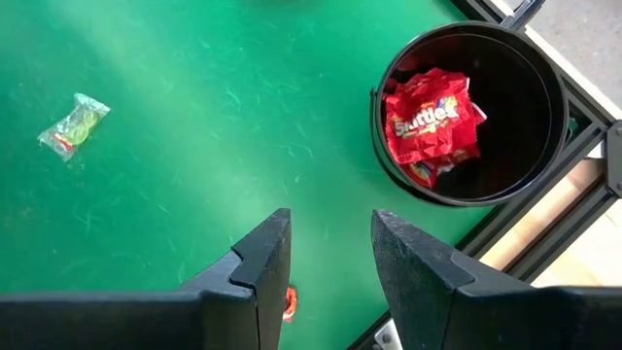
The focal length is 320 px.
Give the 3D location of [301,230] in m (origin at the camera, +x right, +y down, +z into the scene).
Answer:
(-0.010, 0.064, 0.357)

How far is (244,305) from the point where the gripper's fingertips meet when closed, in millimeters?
60

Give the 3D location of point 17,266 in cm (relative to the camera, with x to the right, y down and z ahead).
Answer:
(-34.7, 11.0, 37.0)

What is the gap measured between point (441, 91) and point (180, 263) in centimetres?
33.3

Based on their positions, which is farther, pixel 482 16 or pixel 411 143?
pixel 482 16

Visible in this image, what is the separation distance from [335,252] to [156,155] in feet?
0.777

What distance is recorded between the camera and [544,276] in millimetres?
339

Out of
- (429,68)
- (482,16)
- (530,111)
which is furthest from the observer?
(482,16)

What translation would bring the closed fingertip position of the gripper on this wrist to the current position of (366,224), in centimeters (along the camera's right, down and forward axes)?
(5.3, 3.8, 24.6)

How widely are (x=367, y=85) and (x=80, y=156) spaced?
351 millimetres

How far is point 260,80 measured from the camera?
1.210 ft

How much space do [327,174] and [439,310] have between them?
0.297 m

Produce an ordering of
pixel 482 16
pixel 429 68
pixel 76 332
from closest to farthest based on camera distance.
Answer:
pixel 76 332
pixel 429 68
pixel 482 16

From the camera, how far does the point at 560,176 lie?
32.9 centimetres

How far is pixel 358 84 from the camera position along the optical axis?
364 millimetres

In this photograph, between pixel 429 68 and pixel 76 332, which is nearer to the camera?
pixel 76 332

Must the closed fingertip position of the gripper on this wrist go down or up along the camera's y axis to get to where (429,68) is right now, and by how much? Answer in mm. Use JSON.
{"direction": "up", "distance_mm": 121}

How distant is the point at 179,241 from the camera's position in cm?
36.3

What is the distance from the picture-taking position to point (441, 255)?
7.1 centimetres

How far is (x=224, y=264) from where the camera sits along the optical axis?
6.8cm

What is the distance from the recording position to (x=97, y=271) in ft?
1.199

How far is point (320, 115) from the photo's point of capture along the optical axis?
364 mm

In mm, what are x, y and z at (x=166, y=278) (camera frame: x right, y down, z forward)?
(-166, 120, 362)

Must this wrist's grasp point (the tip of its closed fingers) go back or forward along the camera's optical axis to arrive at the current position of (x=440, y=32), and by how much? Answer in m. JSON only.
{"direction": "forward", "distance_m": 0.136}

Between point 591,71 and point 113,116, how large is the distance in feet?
5.086

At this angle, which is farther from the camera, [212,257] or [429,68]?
[212,257]

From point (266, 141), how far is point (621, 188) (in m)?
0.377
